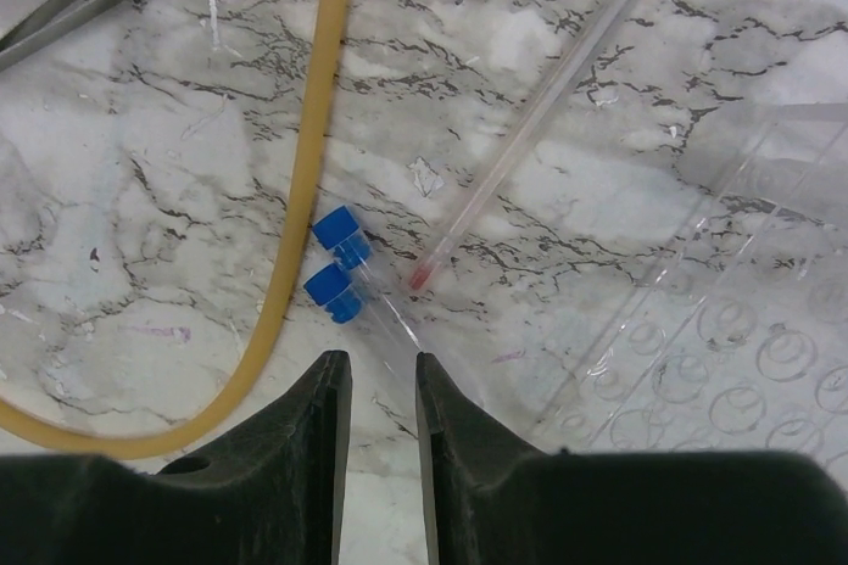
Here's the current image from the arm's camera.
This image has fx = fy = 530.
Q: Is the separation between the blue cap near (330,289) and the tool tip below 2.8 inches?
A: Yep
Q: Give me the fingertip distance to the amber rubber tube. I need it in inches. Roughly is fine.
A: 6
